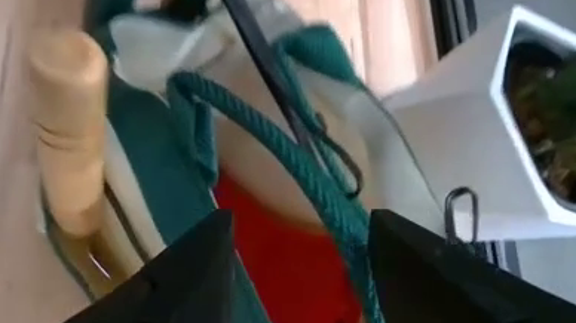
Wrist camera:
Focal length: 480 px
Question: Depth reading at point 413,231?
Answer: 9.2 cm

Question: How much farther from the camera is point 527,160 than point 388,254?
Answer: 15.4 cm

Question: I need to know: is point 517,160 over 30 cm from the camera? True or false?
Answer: false

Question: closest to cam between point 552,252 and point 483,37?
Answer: point 483,37

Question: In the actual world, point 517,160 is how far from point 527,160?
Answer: 0.5 cm

